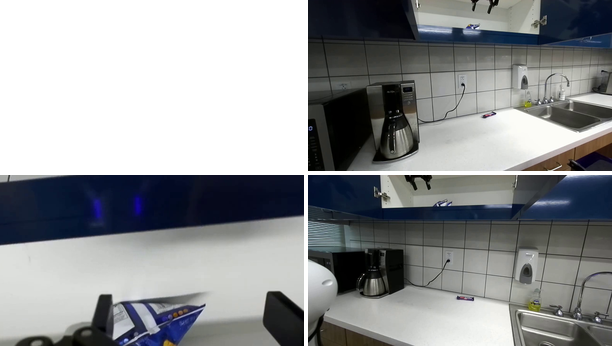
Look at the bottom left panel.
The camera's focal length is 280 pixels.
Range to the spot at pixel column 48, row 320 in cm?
37.9 centimeters
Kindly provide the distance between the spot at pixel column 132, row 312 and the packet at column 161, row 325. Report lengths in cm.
3.7 centimeters
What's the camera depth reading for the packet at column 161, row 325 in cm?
31.0 centimeters
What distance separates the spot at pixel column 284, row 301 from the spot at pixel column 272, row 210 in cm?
11.8 centimeters
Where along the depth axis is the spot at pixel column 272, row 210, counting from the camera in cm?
23.9 centimeters
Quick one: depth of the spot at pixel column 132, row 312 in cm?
32.4 centimeters
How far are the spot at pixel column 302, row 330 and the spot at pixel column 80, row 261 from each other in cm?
18.8 centimeters
